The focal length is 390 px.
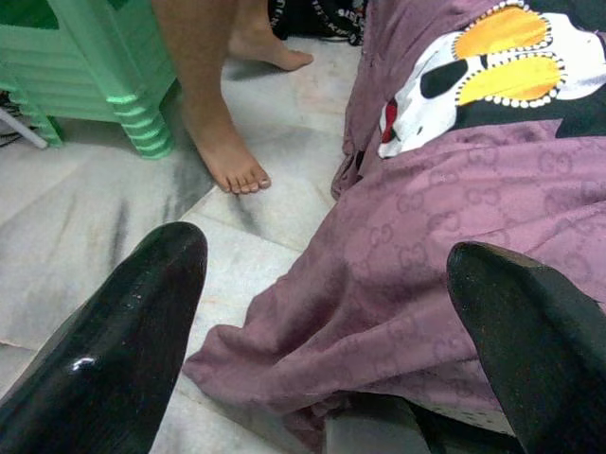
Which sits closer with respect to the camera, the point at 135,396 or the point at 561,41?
the point at 135,396

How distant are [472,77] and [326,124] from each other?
0.63m

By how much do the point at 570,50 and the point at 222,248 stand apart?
608 mm

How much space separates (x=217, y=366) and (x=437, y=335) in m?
0.43

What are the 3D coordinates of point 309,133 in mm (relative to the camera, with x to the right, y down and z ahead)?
(12, -219, 881)

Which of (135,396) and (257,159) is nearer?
(135,396)

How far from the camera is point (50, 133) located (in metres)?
0.91

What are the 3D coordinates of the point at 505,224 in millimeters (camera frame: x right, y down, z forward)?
(94, -2, 178)

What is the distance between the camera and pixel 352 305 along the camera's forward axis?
0.22m

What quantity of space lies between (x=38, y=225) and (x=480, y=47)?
2.881 feet

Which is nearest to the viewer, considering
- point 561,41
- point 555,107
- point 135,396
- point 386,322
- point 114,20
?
point 135,396

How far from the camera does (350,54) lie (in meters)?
1.03

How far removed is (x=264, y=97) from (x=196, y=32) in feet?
1.28

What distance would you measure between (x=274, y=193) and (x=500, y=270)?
732 mm

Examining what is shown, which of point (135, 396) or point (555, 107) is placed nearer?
point (135, 396)

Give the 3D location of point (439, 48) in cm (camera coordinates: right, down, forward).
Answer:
(12.3, -16.4, 34.4)

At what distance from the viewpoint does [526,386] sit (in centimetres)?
7.0

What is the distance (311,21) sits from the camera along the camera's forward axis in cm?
104.2

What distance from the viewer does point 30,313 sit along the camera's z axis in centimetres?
69.3

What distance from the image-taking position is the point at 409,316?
18.2cm

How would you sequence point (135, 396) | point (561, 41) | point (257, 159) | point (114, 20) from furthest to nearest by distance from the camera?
point (257, 159) → point (114, 20) → point (561, 41) → point (135, 396)

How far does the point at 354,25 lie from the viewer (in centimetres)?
103.5

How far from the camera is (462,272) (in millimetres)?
96
